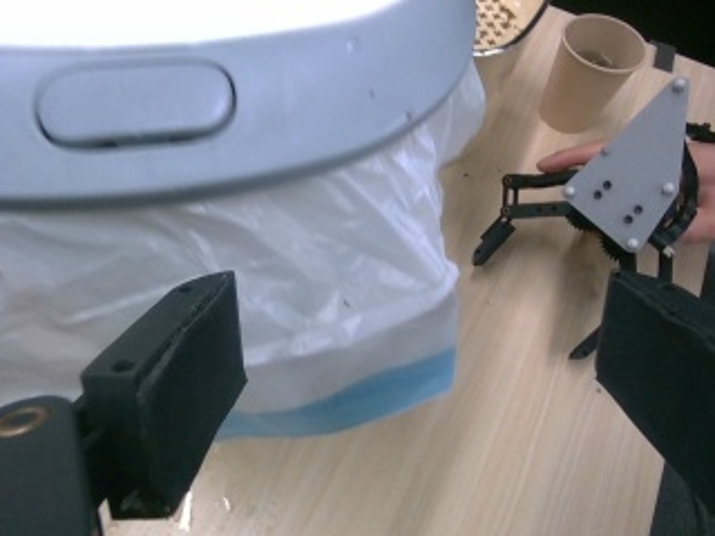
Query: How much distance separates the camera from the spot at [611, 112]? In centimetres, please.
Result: 47.1 cm.
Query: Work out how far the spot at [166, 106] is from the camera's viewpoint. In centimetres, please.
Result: 10.8 cm.
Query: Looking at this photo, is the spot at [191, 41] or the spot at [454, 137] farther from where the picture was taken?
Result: The spot at [454, 137].
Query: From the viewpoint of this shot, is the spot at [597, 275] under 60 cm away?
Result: Yes.
